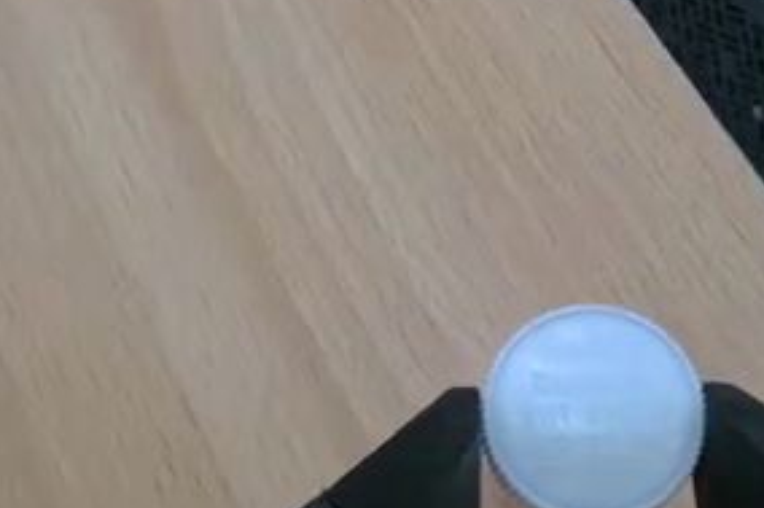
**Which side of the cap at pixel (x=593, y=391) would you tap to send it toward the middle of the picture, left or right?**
right

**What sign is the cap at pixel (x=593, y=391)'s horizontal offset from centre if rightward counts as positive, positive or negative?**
positive

